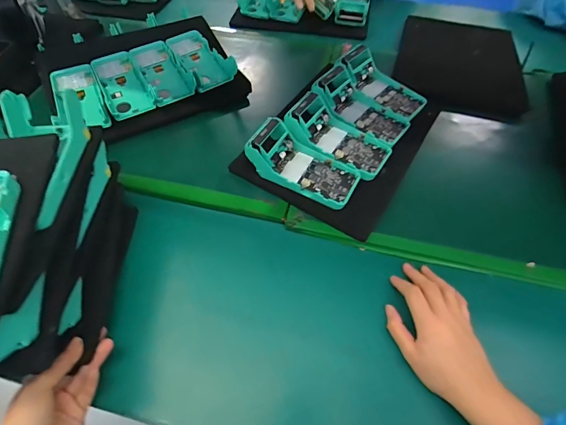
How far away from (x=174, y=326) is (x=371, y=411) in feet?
1.075

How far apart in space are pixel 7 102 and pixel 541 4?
3.562 ft

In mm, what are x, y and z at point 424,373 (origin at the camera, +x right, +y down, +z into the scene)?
(166, 188, 388)

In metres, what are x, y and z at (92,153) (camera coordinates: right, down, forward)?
(-0.246, -0.076, 0.422)

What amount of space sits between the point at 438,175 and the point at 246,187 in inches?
17.67

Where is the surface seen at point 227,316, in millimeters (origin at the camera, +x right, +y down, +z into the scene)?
(-95, 177, 562)

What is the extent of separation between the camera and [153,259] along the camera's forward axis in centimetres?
54.6

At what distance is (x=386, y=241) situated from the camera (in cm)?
49.7

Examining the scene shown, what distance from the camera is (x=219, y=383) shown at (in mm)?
532

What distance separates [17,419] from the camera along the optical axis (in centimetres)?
30.7

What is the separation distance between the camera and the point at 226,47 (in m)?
0.822

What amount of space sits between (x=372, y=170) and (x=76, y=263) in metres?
0.428

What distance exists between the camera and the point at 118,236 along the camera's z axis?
462 millimetres

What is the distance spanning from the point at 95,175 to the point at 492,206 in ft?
2.310

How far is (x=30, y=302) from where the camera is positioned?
1.034 feet

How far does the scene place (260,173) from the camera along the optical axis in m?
0.521

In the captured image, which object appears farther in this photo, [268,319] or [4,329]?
[268,319]

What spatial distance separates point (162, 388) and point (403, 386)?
35.9cm

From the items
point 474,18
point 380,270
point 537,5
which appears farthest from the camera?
point 474,18

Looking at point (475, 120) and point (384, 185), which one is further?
point (475, 120)

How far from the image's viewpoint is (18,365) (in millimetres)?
311

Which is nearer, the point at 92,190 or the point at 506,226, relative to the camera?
the point at 92,190

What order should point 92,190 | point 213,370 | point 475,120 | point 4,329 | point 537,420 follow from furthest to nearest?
point 475,120, point 213,370, point 92,190, point 537,420, point 4,329
